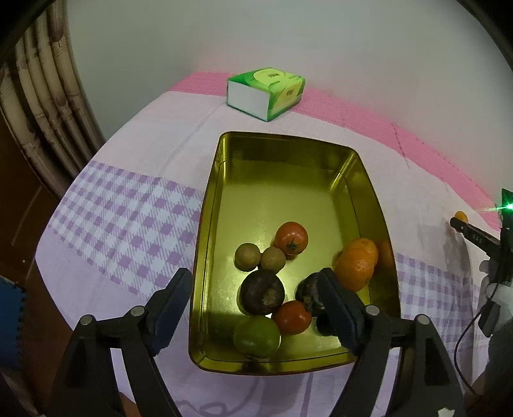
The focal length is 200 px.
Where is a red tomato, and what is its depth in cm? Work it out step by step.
Location: (291, 238)
Edge pixels: (279, 227), (304, 249)
Apparent size = √((304 - 279)² + (249 - 227)²) = 33 px
Real size ≈ 3.1 cm
Distance = focal length × real size / apparent size = 200 × 3.1 / 33 = 18.8 cm
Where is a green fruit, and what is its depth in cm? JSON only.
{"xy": [257, 335], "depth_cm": 12.8}
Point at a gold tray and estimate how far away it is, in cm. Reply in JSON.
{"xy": [266, 181], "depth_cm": 24.0}
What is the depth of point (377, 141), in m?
0.332
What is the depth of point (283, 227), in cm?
18.3
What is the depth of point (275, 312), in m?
0.153
